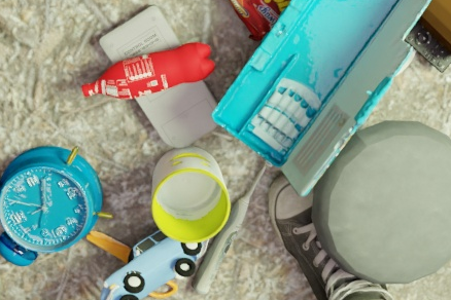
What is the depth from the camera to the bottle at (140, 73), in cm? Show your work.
Opposite edges: (82, 91), (210, 58)
Actual span across the view ≈ 14.0 cm
Apparent span = √((210 - 82)² + (91 - 58)²) = 132 px
Focal length ≈ 940 px
Depth = focal length · actual span / apparent span = 940 · 14.0 / 132 = 99.7 cm
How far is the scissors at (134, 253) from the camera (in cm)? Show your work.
Opposite edges: (92, 244), (181, 244)
Actual span across the view ≈ 10.4 cm
Apparent span = 181 - 92 = 89 px
Depth = focal length · actual span / apparent span = 940 · 10.4 / 89 = 109.8 cm
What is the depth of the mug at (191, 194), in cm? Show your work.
Opposite edges: (191, 147), (191, 243)
Actual span across the view ≈ 10.6 cm
Apparent span = 243 - 147 = 96 px
Depth = focal length · actual span / apparent span = 940 · 10.6 / 96 = 103.8 cm
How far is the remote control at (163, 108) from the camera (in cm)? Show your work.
Opposite edges: (126, 20), (201, 137)
Actual span across the view ≈ 15.3 cm
Apparent span = √((201 - 126)² + (137 - 20)²) = 139 px
Depth = focal length · actual span / apparent span = 940 · 15.3 / 139 = 103.5 cm
